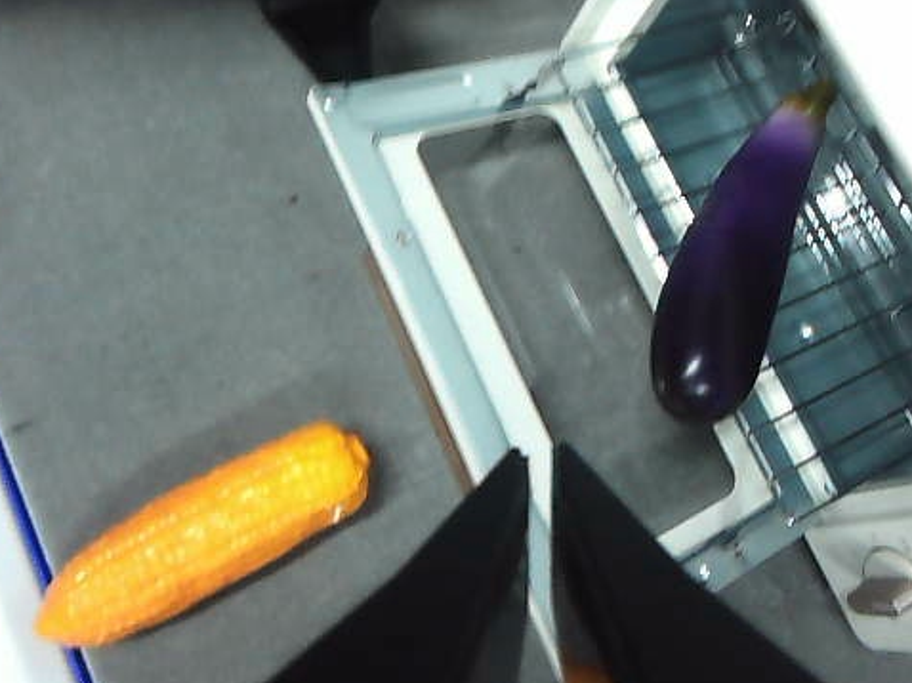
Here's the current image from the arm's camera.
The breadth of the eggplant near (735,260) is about 2 in.
